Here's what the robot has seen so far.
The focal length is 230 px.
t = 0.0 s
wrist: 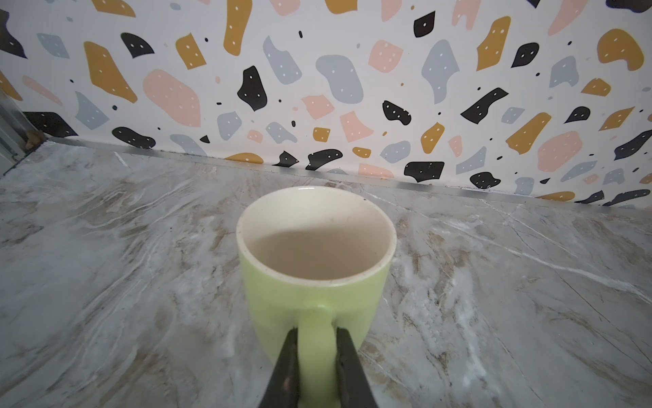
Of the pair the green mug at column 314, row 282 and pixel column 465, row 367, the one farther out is pixel column 465, row 367.
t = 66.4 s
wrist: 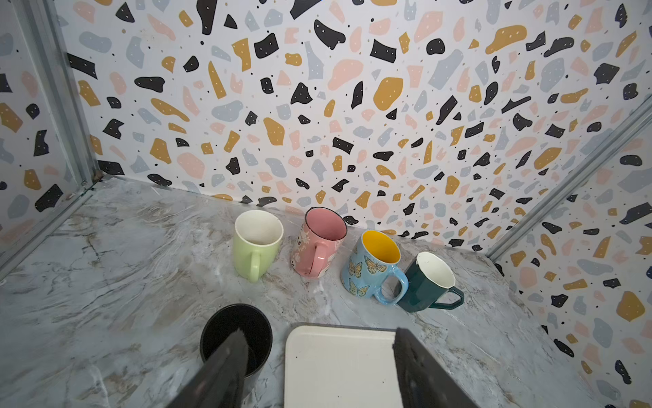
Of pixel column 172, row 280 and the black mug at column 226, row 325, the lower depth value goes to the black mug at column 226, row 325.
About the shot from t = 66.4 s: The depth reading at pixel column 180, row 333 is 0.336 meters.
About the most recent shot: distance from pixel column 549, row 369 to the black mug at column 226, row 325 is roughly 0.716 meters
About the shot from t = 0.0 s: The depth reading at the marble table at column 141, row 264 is 0.203 meters.
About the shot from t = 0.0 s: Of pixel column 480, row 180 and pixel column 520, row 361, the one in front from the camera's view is pixel column 520, row 361.
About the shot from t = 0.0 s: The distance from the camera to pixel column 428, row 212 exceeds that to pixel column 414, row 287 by 0.065 meters.
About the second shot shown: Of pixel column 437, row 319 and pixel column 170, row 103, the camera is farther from pixel column 437, row 319.
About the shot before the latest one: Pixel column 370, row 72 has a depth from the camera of 0.245 meters.
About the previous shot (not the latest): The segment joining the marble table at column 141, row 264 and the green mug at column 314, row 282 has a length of 0.195 meters.
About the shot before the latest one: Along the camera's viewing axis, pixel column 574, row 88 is 0.257 meters out.
